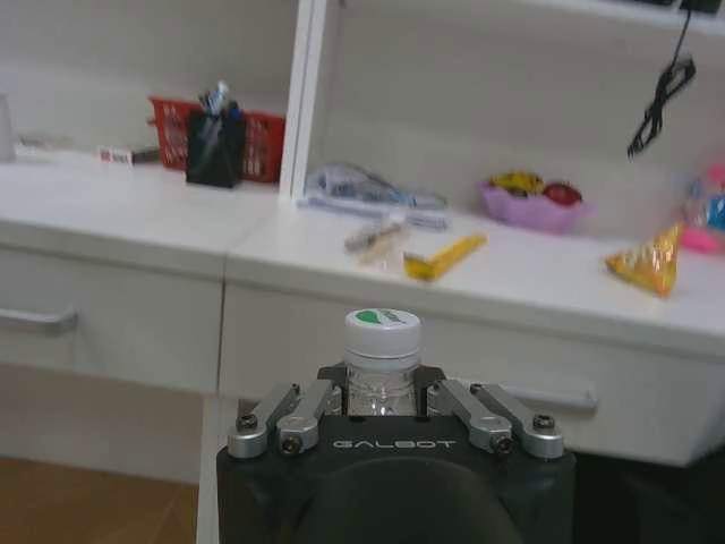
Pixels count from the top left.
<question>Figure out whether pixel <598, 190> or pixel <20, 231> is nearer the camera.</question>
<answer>Pixel <20, 231></answer>
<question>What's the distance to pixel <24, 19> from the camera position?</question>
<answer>Approximately 838 mm</answer>
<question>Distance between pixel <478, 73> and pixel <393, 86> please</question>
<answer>Approximately 162 mm</answer>
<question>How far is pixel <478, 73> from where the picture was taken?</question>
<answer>Approximately 839 mm</answer>
